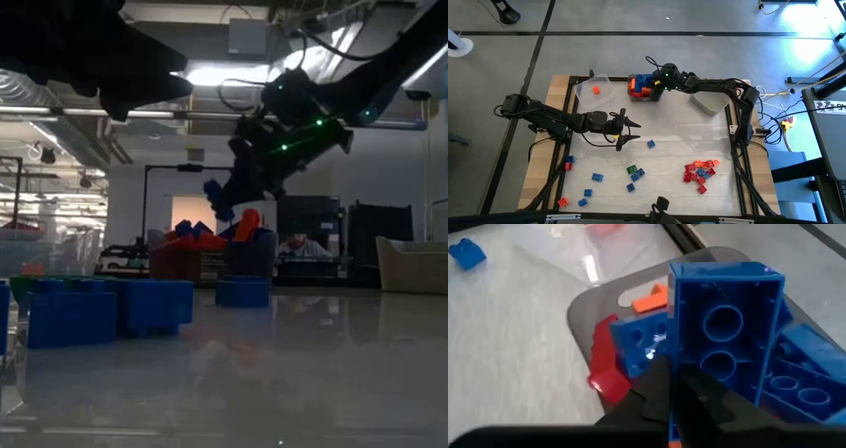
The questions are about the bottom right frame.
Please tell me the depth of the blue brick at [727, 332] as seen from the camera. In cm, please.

About 9.5 centimetres

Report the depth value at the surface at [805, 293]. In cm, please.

About 126.1 centimetres

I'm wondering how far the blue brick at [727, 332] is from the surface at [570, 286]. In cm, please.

About 25.7 centimetres

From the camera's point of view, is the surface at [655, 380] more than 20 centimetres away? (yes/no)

No

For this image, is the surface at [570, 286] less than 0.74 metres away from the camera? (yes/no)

Yes

